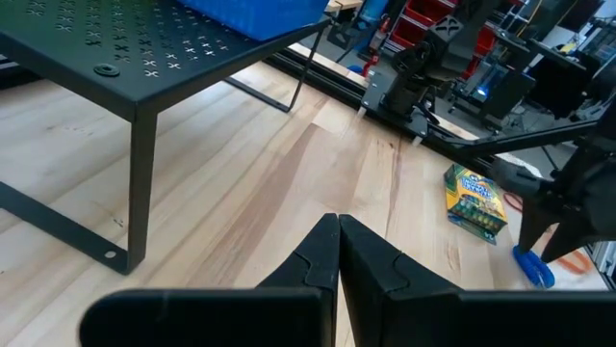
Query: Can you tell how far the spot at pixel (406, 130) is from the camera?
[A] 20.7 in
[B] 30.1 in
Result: [A] 20.7 in
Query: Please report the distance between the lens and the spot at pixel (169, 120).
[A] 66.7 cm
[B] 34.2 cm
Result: [B] 34.2 cm
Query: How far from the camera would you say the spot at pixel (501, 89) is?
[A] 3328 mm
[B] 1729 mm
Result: [A] 3328 mm
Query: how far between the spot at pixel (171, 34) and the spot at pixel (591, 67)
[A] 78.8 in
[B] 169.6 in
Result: [B] 169.6 in
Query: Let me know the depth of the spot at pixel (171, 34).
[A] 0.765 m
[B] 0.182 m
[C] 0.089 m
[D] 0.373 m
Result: [B] 0.182 m
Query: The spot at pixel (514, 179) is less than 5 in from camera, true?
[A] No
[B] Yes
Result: [A] No
